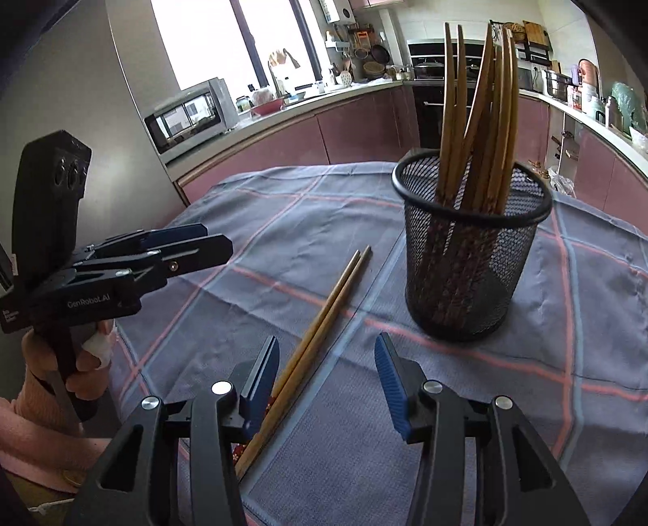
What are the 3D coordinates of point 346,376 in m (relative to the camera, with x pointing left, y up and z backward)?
(-0.014, -0.061, -0.151)

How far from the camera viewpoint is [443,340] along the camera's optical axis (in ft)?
0.49

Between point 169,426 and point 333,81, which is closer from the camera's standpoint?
point 169,426

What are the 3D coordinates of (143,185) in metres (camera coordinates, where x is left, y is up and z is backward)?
(0.440, 0.230, -0.450)

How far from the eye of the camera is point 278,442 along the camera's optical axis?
0.13 metres

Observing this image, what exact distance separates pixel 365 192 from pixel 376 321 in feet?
0.62

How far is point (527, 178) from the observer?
0.327 feet

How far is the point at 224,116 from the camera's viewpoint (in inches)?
29.73

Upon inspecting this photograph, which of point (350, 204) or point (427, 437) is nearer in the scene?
point (427, 437)

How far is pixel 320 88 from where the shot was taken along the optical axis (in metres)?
1.57

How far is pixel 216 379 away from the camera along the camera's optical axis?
0.17 m

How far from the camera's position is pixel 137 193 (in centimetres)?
44.2

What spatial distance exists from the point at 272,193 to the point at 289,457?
363mm

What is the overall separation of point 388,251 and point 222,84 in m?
1.04

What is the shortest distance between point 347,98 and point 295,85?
0.63 meters

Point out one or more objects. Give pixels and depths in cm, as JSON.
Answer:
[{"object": "chopsticks", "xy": [478, 117], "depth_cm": 10.9}, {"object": "microwave", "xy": [190, 113], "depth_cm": 66.7}]

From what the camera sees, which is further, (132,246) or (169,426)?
(132,246)

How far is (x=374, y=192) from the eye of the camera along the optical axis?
29.5 cm
